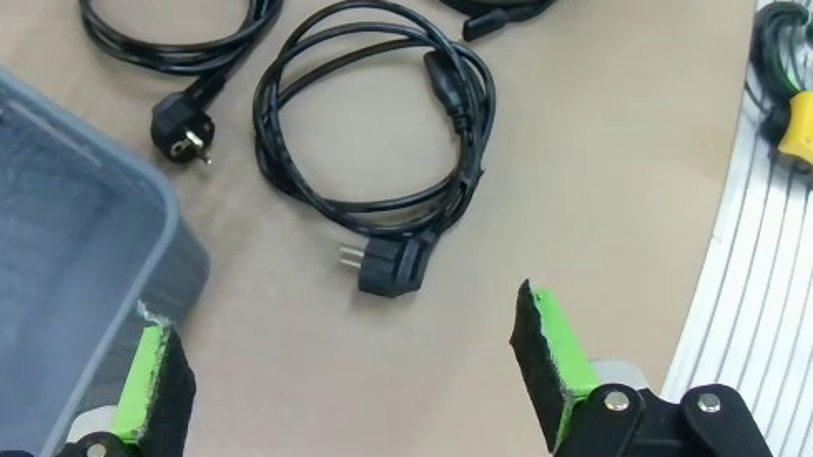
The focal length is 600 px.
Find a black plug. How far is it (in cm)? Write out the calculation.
Location: (391, 263)
Opposite edges: (388, 237), (395, 297)
Apparent size = √((395 - 388)² + (297 - 237)²) = 60 px
Real size ≈ 3.5 cm
Distance from the camera = focal length × real size / apparent size = 600 × 3.5 / 60 = 35.0 cm
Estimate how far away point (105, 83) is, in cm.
39.9
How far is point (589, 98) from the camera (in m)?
0.411
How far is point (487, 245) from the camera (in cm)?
37.7
